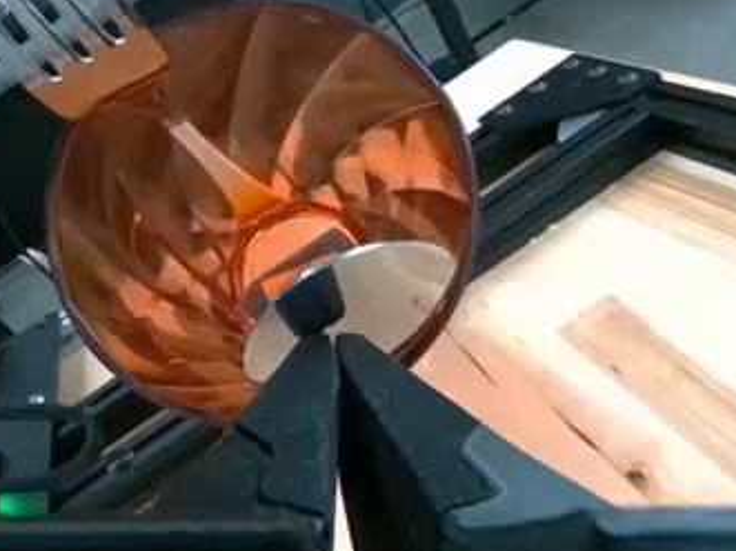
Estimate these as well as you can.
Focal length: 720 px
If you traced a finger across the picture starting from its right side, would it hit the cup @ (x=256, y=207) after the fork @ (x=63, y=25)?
no
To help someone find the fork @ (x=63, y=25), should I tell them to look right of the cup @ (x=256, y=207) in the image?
no
